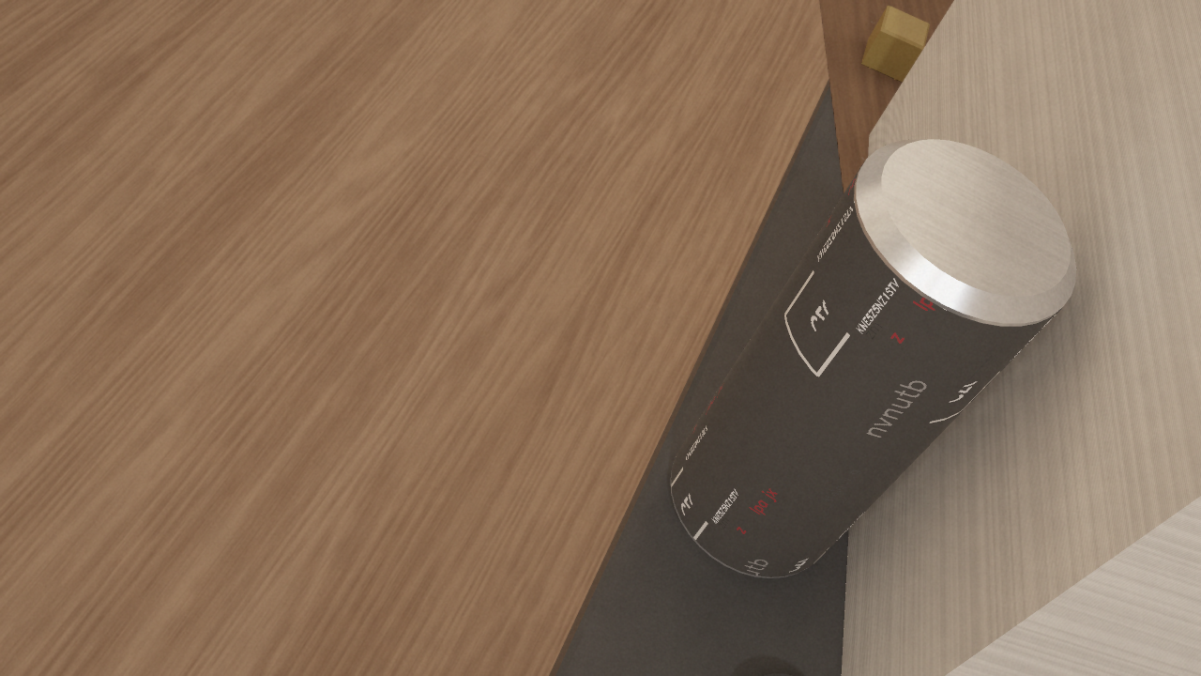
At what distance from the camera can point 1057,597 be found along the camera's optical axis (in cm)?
23.3

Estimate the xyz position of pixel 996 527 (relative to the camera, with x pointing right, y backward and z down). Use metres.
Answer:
(0.092, -0.266, 0.044)

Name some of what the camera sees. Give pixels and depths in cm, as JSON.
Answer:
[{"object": "can", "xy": [871, 351], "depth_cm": 25.4}]

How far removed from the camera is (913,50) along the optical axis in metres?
0.491

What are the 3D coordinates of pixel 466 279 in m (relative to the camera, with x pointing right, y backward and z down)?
(-0.169, -1.451, -0.074)

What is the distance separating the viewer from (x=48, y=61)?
1472 mm

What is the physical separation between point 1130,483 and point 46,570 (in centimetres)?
110.1

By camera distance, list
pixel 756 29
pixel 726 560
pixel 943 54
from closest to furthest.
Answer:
pixel 726 560
pixel 943 54
pixel 756 29

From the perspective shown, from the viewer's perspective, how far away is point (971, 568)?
27.2 centimetres

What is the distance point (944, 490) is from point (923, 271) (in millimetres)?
86

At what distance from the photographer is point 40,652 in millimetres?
1057

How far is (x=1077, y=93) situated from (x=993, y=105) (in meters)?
0.055

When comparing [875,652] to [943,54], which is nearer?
[875,652]

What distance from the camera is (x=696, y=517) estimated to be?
0.329 meters

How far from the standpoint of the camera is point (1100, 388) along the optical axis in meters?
0.242

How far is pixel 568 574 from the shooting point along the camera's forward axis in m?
1.250

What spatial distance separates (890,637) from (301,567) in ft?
3.155

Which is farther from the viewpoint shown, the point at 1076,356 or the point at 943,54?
the point at 943,54
